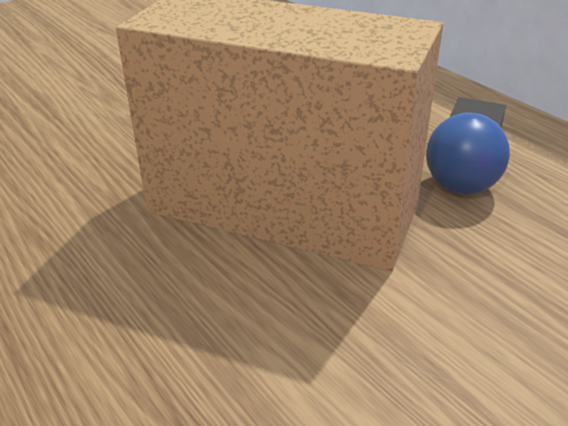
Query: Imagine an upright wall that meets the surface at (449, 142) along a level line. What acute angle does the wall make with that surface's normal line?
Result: 51°.
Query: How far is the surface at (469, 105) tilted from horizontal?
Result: 0°.
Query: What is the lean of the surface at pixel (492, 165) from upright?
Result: 13°.
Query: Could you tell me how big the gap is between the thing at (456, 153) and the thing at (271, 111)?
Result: 0.7 inches.
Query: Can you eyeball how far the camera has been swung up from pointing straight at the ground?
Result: 53°.
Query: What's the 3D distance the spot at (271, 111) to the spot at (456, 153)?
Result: 6.5 inches.
